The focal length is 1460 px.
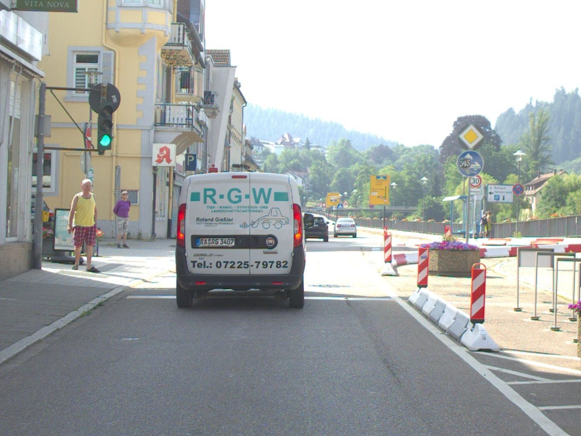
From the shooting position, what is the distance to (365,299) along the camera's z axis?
71.3ft

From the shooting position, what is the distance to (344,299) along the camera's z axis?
2139 cm

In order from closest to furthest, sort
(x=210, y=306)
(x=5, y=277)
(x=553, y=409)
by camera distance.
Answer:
(x=553, y=409)
(x=210, y=306)
(x=5, y=277)

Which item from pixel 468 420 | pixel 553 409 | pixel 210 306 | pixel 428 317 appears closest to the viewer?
pixel 468 420

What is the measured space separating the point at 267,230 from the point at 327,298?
2.90m

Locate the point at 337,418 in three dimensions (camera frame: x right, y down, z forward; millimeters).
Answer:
(322, 1375, 10059)

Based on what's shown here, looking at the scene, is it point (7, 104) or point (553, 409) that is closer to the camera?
point (553, 409)

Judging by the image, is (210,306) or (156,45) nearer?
(210,306)

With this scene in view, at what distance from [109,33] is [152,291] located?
30.8 m

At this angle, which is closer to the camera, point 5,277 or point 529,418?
point 529,418

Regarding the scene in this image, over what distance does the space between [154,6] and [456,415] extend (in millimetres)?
42921

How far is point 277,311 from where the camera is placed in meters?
19.3

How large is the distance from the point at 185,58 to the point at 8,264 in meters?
36.2

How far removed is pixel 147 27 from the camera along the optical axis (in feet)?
170

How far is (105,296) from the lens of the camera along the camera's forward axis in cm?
2130

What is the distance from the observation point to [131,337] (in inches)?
620

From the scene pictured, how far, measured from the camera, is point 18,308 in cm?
1814

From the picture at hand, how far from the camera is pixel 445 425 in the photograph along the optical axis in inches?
390

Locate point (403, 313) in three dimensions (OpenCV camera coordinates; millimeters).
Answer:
(1493, 1244, 19243)

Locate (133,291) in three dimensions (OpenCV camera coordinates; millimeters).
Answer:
(-2489, 1151, 23026)

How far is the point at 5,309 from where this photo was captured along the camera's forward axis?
59.5 feet

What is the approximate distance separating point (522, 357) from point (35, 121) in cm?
1402

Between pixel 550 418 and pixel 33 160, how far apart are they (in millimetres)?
17353
